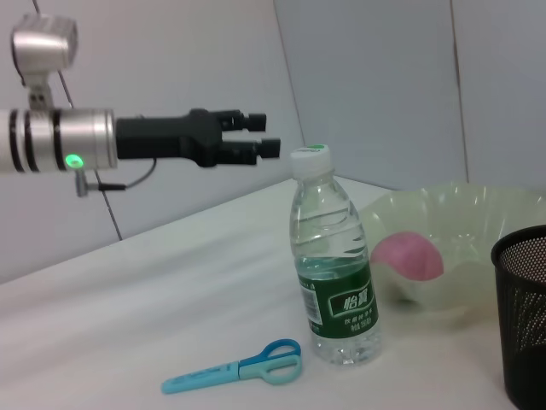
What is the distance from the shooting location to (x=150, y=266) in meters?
0.717

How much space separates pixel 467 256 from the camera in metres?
0.542

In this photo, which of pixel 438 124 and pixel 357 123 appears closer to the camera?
pixel 438 124

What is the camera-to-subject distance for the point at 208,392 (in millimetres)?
428

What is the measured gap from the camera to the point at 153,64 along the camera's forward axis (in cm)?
82.5

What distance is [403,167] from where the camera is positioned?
74.4 cm

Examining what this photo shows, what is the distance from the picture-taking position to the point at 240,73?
89.7 centimetres

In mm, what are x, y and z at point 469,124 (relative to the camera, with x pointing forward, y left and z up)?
(607, -222, 96)

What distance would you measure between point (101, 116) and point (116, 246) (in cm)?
40.7

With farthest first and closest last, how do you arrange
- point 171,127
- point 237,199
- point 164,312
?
point 237,199
point 164,312
point 171,127

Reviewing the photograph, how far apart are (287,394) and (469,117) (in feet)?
1.260

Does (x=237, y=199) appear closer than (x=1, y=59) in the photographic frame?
No

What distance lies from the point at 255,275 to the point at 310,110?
40.4cm

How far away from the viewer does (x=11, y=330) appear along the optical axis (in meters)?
0.617

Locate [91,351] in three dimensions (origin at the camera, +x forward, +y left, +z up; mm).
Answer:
(532, 191, -148)

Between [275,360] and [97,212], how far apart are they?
19.91 inches

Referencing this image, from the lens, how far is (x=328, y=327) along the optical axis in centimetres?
40.6

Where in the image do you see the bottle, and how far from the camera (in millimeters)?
(334, 273), 392 millimeters
